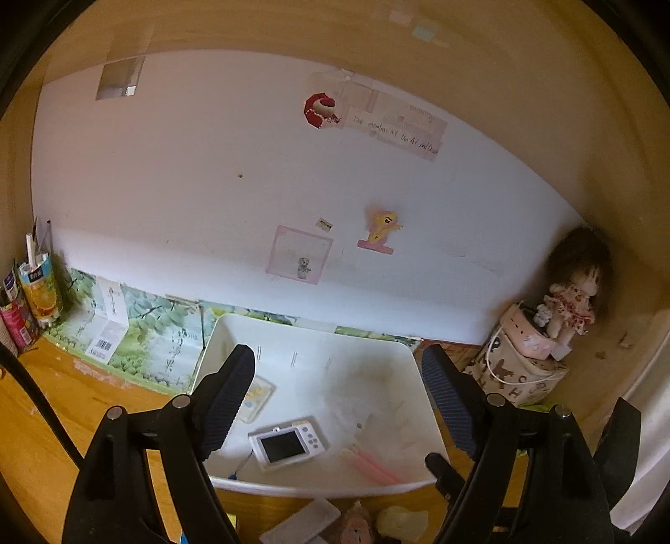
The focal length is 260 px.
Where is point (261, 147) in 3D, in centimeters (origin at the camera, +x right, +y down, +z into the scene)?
(-8.1, -14.5, 24.9)

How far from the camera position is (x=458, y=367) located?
1.612 feet

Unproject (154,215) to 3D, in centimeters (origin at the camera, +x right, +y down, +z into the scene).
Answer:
(-23.4, -8.4, 26.7)

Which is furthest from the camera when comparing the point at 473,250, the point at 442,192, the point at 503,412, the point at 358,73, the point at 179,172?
the point at 473,250

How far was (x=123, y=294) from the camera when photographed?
1.041 feet

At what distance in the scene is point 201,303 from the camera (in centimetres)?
34.1

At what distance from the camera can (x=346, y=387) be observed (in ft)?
1.332

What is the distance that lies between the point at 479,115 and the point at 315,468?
50.1 cm

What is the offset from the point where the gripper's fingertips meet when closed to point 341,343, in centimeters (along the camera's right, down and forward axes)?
(1.1, 6.6, 26.8)

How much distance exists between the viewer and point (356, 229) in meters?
0.312

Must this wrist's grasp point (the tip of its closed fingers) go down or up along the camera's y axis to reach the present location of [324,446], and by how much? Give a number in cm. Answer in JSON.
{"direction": "down", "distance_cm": 19.6}

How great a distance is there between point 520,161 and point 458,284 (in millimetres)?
219

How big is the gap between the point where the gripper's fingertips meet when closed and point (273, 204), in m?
0.209

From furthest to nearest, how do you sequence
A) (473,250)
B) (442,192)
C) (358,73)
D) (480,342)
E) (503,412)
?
(480,342)
(473,250)
(442,192)
(358,73)
(503,412)

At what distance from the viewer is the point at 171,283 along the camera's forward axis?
0.319 meters

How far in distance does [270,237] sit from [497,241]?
33.3 cm

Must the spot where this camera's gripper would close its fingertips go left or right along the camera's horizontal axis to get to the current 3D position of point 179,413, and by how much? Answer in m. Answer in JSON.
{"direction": "left", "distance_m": 0.051}

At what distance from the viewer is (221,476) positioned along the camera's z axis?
0.728ft

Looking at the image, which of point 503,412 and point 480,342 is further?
point 480,342

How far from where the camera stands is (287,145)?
0.251 meters

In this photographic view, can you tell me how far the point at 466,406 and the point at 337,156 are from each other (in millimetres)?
267

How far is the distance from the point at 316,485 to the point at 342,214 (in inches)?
13.54

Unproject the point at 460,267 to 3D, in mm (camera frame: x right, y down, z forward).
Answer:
(190, -19, 357)

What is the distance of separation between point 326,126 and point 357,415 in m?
0.399

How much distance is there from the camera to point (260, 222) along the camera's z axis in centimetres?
29.4

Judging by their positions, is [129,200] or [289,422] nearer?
[129,200]
